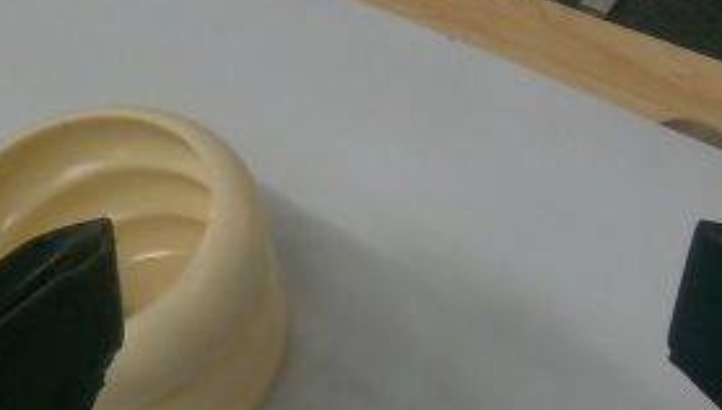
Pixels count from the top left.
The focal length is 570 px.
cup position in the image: <216, 250>
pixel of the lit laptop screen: no lit laptop screen visible
